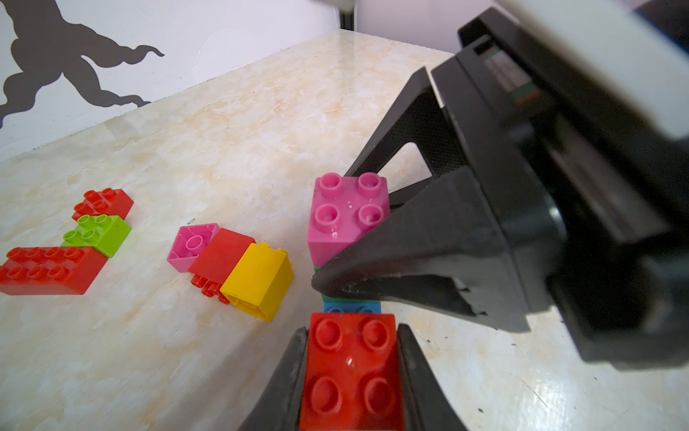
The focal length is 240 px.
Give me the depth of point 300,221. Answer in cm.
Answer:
around 23.2 centimetres
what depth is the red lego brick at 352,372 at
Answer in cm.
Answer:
around 7.3 centimetres
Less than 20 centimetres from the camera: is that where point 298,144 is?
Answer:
no
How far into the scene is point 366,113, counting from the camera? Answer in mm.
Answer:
around 354 millimetres
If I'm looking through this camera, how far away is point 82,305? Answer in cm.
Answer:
around 18.3 centimetres
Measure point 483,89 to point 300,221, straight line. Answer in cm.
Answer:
around 19.0 centimetres
